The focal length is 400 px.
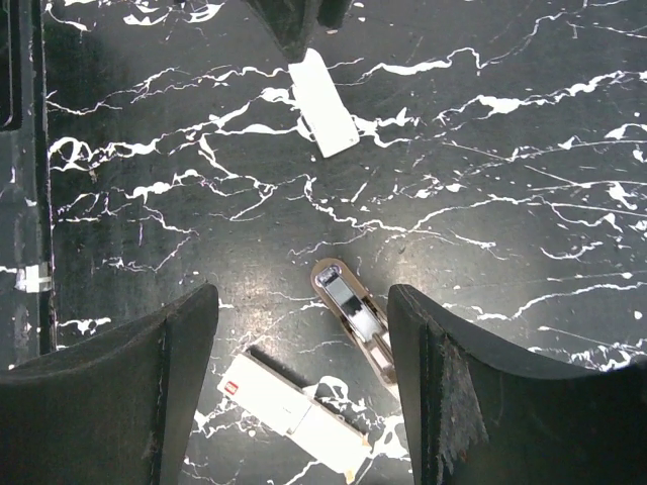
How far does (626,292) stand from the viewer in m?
0.262

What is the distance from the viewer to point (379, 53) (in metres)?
0.291

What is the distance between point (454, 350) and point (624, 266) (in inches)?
9.91

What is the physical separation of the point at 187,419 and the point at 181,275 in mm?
190

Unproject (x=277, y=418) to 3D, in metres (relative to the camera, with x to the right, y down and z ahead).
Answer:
(-0.030, 0.112, 0.258)

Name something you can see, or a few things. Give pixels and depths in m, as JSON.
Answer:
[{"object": "matt marbled table", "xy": [504, 153], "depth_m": 0.277}, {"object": "stapler", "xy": [352, 314], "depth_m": 0.260}]

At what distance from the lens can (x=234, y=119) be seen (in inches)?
11.69

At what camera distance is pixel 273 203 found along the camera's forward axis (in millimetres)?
289

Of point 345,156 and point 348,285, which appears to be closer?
point 348,285

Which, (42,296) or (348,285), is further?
(42,296)

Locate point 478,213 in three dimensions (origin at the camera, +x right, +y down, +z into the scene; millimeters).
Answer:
(107, -23, 275)

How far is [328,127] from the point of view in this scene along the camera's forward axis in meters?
0.260

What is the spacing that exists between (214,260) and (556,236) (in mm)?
240

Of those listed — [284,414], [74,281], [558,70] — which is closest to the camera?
[284,414]

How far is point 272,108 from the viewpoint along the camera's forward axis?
11.61 inches

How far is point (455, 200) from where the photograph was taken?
0.910 feet

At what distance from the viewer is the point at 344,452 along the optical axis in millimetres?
257

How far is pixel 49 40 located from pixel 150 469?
0.363 metres
